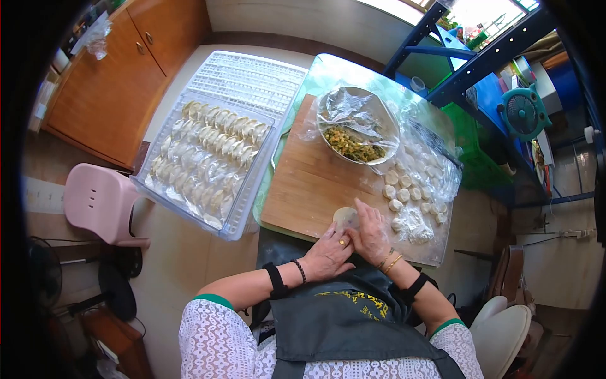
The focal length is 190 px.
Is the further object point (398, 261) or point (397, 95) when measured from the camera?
point (397, 95)

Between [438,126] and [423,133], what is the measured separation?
111 mm

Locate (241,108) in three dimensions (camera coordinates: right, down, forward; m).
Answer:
(-0.236, -0.293, 0.552)

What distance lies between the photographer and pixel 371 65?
107.6cm

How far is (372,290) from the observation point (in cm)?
42.0

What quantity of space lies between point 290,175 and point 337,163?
0.118 meters

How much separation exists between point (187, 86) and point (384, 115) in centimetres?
69.4

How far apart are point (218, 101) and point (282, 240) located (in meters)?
0.505

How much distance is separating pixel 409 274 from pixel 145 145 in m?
1.350

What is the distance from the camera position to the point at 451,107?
2.708 feet

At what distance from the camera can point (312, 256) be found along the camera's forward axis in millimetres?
383

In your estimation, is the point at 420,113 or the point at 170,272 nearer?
the point at 420,113

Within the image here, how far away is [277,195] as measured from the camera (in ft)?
1.408

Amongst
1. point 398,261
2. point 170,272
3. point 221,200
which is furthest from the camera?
point 170,272

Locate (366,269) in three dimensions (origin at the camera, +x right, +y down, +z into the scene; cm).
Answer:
(14.3, 19.2, 48.7)

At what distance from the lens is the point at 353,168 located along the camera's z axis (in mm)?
468

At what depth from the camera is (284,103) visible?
59.0 cm

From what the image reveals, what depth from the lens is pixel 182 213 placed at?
43.0 centimetres

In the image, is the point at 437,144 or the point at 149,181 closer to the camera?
the point at 149,181

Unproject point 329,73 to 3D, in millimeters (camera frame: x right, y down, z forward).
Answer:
(51, -395, 517)

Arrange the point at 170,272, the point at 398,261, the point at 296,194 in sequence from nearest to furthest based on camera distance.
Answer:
the point at 398,261
the point at 296,194
the point at 170,272

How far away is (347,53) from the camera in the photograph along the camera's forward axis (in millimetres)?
1116

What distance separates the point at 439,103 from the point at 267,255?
79.2 cm
